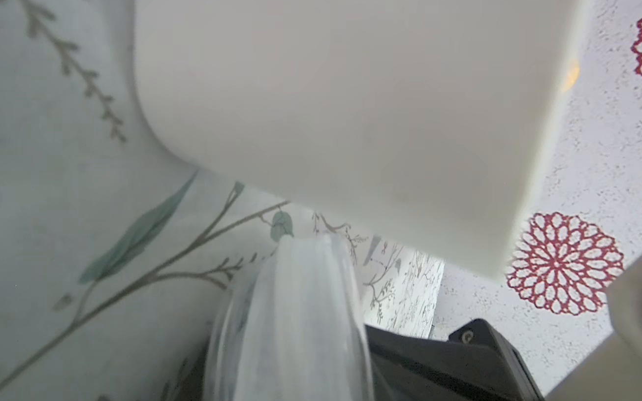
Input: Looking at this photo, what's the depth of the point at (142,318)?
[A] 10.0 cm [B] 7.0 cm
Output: [B] 7.0 cm
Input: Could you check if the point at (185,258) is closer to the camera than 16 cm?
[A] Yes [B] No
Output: [A] Yes
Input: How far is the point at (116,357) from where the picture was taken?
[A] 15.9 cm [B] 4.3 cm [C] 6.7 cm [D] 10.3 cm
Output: [C] 6.7 cm
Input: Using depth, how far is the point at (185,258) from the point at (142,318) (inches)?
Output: 0.6 in
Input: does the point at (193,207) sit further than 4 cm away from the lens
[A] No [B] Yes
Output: [B] Yes
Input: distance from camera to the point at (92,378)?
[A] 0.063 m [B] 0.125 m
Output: [A] 0.063 m
